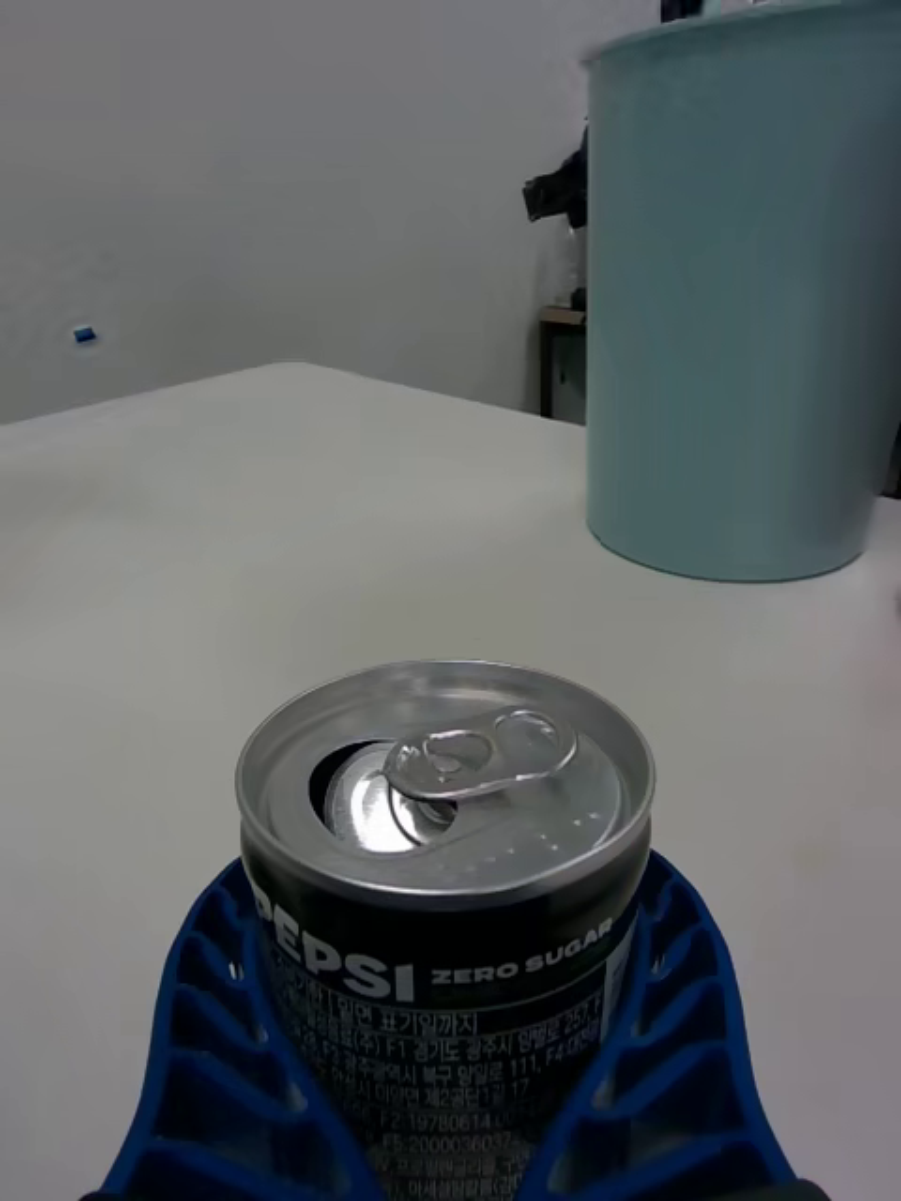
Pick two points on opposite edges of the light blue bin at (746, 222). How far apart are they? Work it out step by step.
Real size ≈ 21.7 cm
Edge pixels: (744, 15), (744, 578)
Apparent size = 578 - 15 = 563 px
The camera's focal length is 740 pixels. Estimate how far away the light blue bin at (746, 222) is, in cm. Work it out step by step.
Distance from the camera = focal length * real size / apparent size = 740 * 21.7 / 563 = 28.5 cm
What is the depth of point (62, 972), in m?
0.20
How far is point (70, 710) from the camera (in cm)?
30.0
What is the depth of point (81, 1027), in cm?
18.2
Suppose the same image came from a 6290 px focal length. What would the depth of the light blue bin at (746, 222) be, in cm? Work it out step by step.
Distance from the camera = focal length * real size / apparent size = 6290 * 21.7 / 563 = 242.4 cm
